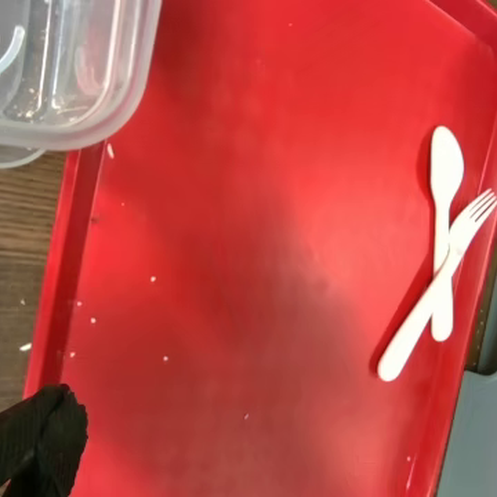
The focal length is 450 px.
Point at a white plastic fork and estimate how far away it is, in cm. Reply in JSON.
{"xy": [478, 211], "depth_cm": 33.4}
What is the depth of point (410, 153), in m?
0.297
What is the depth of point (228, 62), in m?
0.216
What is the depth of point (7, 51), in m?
0.164
